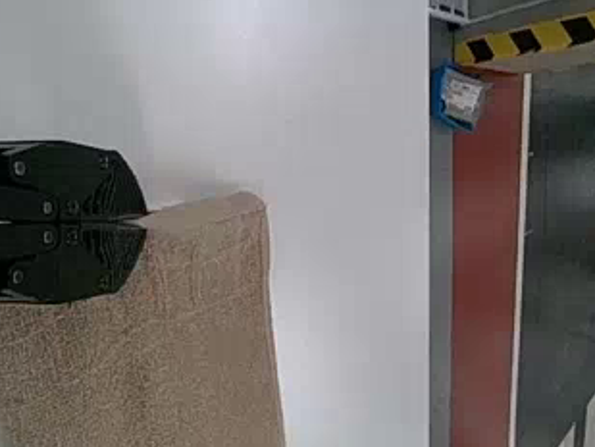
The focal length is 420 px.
Give me the range from the camera to point [466, 245].
=> 2.28 m
How far does point [572, 14] lie from the point of view of this shot?
=> 1.58 m
whether point [16, 78] is farther from the viewer than point [578, 332]
Return a boolean.
=> False
